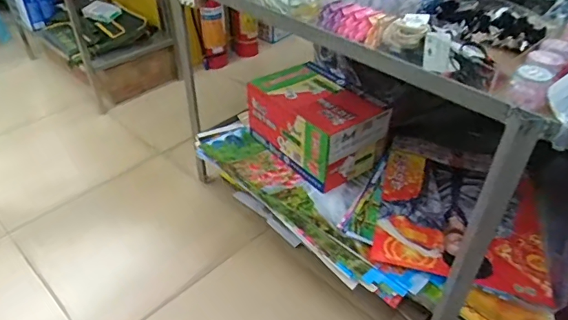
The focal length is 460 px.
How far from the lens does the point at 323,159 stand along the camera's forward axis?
4.318 feet

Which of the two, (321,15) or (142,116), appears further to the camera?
(142,116)

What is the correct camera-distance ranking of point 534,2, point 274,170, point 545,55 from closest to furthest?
1. point 545,55
2. point 534,2
3. point 274,170

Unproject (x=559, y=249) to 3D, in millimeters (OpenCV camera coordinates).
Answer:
(715, 232, 1198)

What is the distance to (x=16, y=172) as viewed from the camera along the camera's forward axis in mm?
1716

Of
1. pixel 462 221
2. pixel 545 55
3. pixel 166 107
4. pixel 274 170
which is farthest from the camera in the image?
pixel 166 107

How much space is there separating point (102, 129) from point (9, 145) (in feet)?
1.24

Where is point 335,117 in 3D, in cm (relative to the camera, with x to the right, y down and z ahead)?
(14.8, -12.2, 131.2)

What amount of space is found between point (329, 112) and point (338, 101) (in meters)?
0.06

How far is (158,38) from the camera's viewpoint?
7.270ft

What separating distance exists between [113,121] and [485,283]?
1.54 m

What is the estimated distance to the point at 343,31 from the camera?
0.91 m

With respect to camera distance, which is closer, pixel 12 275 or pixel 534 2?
pixel 534 2

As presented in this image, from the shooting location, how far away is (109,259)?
1.44 metres

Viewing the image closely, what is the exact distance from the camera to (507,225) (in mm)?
1230

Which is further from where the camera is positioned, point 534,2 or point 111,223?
point 111,223

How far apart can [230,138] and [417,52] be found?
83.6 cm

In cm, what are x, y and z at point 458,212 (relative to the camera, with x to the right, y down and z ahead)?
(50.2, 14.9, 131.8)

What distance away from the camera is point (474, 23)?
0.90 m

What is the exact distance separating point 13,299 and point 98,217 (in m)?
0.35

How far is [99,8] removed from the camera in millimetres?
2173

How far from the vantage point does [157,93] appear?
5.966ft

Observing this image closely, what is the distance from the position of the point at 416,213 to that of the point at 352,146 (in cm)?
25.9
